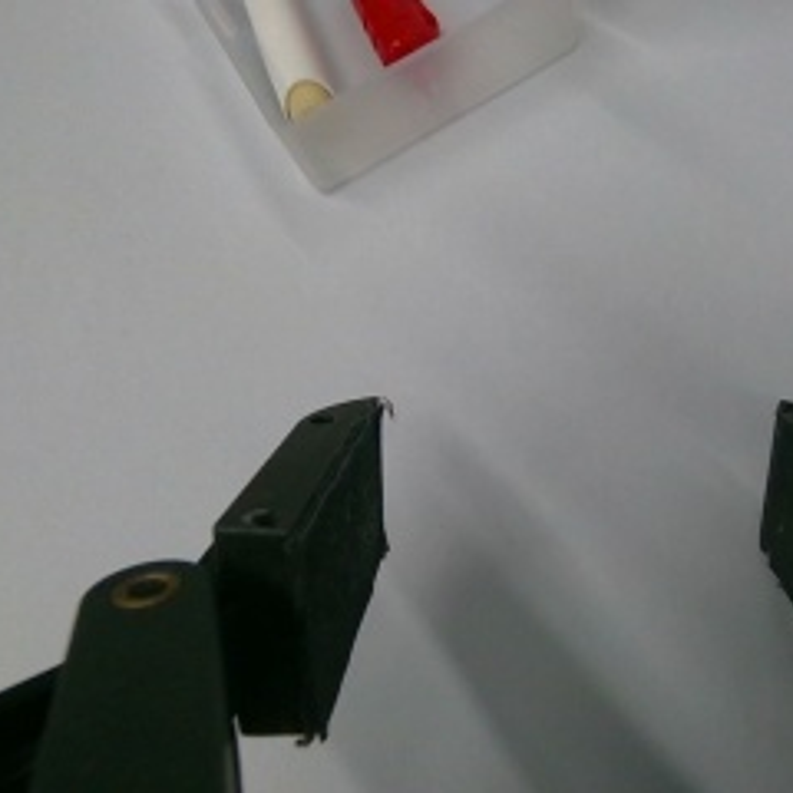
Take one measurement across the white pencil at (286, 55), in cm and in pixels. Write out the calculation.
True size ≈ 1.2 cm
Edge pixels: (264, 63), (314, 46)
Apparent size = √((314 - 264)² + (63 - 46)²) = 53 px
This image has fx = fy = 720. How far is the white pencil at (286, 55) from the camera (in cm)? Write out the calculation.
Distance from the camera = focal length · true size / apparent size = 720 · 1.2 / 53 = 16.3 cm
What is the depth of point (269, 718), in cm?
7.1
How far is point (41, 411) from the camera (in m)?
0.149
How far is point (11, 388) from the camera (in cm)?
15.5
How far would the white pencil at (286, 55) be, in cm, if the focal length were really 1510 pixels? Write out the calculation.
Distance from the camera = focal length · true size / apparent size = 1510 · 1.2 / 53 = 34.2 cm
